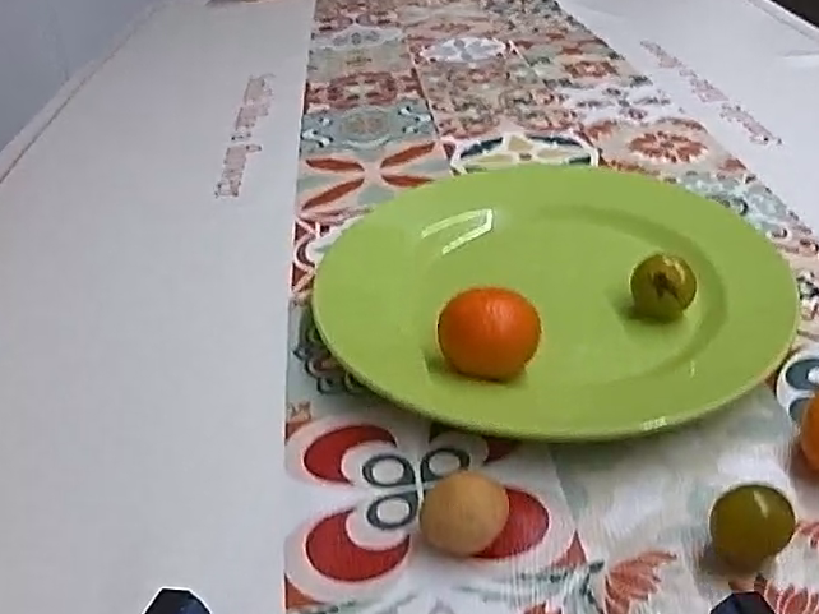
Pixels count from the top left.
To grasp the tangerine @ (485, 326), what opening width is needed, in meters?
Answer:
0.040 m
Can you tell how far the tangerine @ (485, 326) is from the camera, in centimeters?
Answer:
29.5 cm
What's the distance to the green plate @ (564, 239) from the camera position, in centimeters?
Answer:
39.8 cm
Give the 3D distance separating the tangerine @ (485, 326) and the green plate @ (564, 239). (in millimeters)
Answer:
125 mm
